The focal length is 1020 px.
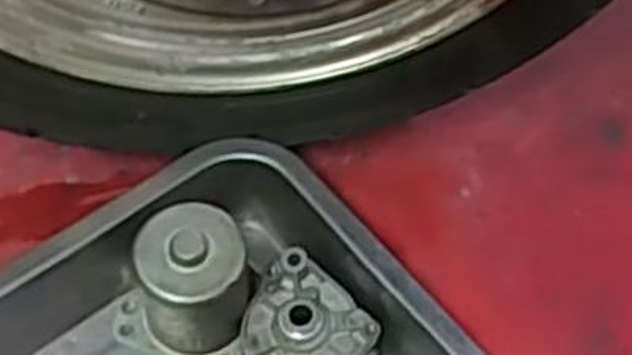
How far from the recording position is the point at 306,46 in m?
0.494

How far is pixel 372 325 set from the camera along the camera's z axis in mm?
485

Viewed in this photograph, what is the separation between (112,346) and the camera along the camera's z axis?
0.502 meters

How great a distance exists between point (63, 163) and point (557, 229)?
26.5 centimetres

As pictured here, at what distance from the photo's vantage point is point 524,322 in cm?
51.2

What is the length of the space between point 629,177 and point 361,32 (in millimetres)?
184

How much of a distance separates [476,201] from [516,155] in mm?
39

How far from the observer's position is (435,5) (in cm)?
48.2

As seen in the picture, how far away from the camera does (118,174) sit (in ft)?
1.805

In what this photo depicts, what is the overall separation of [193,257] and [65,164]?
140 millimetres

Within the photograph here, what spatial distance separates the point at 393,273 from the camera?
1.564 feet

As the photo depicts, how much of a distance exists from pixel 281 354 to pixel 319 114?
0.397 feet

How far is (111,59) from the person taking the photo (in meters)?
0.478

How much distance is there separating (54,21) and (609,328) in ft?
1.010

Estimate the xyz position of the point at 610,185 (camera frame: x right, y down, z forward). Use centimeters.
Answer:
(16.6, 0.4, 55.9)

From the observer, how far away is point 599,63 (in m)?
0.590

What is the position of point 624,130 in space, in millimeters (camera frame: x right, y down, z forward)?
(178, -27, 573)

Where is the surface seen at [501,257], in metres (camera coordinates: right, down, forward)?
(0.099, 0.043, 0.533)
